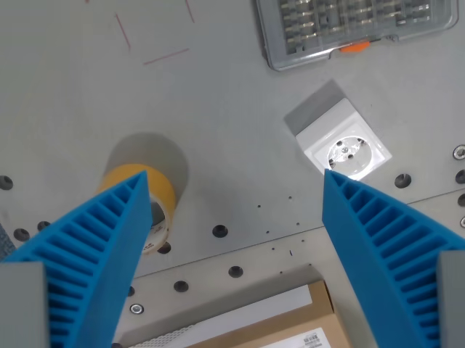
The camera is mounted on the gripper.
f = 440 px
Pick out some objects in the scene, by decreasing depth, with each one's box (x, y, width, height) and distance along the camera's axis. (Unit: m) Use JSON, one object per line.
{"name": "cardboard box", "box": [187, 281, 165, 67], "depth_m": 0.491}
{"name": "yellow tape roll", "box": [97, 164, 80, 90], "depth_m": 0.448}
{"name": "white power socket", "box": [296, 99, 96, 81], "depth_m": 0.412}

